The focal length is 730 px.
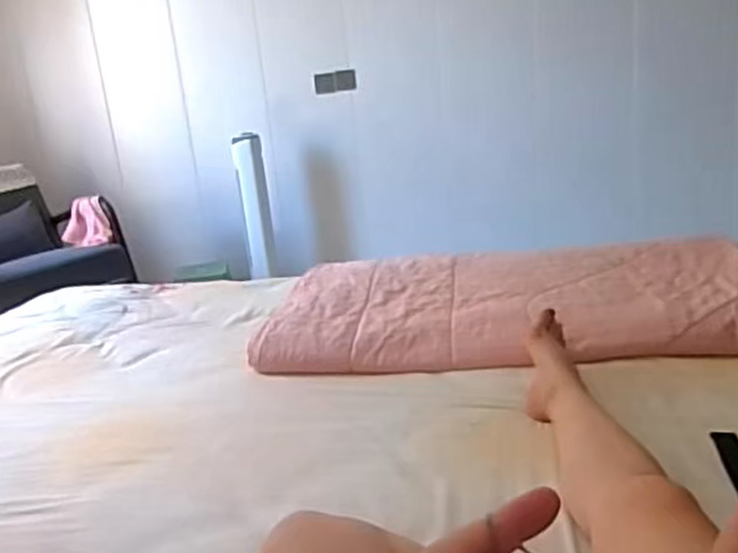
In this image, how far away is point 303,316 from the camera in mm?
1379

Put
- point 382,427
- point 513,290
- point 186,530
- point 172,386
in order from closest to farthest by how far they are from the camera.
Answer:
point 186,530 < point 382,427 < point 172,386 < point 513,290

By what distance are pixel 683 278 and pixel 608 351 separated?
0.292 metres

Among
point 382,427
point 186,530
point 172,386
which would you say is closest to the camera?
point 186,530

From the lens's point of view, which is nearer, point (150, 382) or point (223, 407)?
point (223, 407)

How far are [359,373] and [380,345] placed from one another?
0.203 feet

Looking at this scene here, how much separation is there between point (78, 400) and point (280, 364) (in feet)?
1.144

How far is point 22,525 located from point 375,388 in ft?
1.823

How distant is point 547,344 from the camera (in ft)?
3.663

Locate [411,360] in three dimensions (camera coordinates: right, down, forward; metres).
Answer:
(0.073, 0.144, 1.259)

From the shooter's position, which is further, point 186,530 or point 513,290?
point 513,290

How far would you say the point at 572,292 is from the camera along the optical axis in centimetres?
135.4

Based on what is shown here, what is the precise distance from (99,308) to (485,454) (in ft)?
3.640

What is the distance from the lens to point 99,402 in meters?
1.229

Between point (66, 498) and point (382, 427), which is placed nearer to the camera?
point (66, 498)

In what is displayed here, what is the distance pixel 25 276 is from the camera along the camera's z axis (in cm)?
266.1

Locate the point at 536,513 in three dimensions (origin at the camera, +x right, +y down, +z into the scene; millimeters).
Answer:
(59, 83, 257)

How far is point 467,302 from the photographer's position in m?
1.390

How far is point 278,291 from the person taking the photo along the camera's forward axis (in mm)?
1739

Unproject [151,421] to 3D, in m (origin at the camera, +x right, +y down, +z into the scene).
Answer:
(-0.346, 0.231, 1.153)

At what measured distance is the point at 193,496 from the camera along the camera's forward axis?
95.6 centimetres

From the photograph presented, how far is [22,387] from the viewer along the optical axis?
4.380 feet

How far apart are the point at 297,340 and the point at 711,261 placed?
2.659 ft
